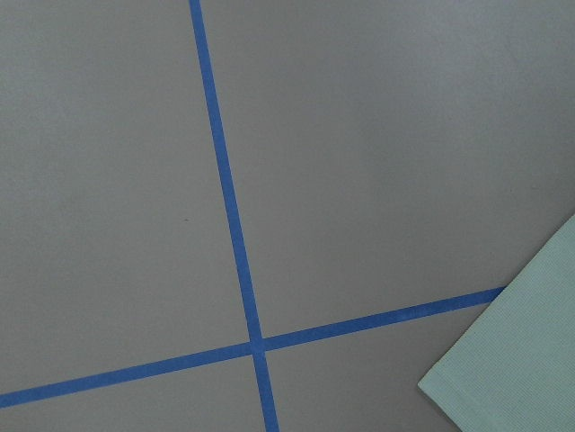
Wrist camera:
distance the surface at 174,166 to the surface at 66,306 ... 14 cm
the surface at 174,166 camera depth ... 36 cm
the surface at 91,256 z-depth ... 34 cm
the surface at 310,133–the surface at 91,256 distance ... 21 cm
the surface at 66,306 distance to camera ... 34 cm
